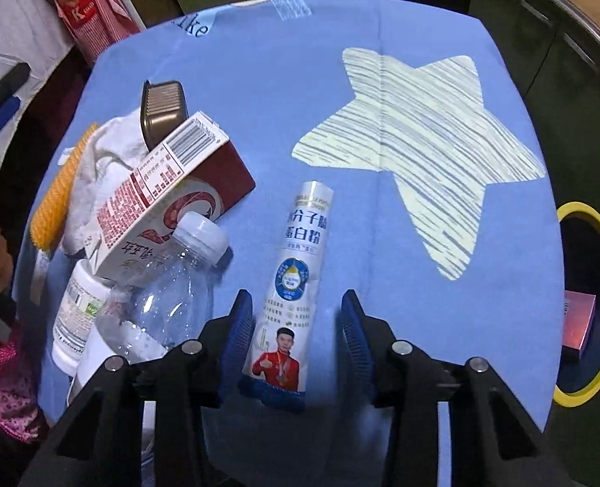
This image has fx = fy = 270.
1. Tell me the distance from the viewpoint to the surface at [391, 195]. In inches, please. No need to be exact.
~6 inches
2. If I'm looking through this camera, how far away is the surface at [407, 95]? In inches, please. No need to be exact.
~7 inches
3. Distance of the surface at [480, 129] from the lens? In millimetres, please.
~165 millimetres
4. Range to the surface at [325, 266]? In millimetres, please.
~152 millimetres
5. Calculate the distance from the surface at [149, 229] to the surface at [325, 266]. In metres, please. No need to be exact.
~0.10 metres
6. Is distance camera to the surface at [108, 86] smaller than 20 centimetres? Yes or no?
no
